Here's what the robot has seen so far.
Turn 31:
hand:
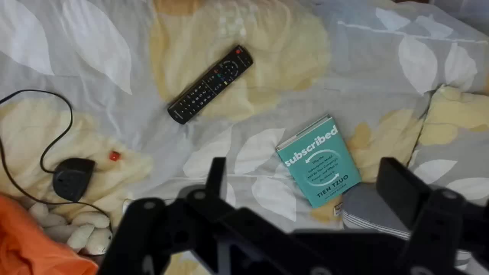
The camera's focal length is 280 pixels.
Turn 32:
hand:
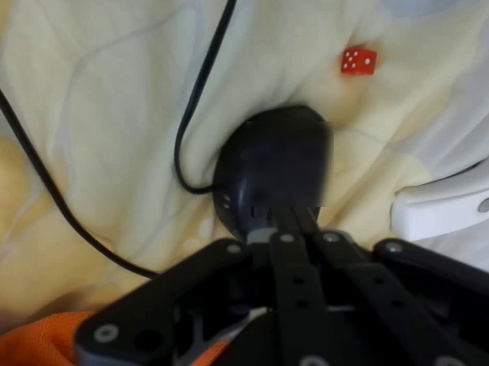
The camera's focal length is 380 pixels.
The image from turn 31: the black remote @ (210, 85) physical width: 5.3 cm
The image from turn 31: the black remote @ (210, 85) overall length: 21.5 cm
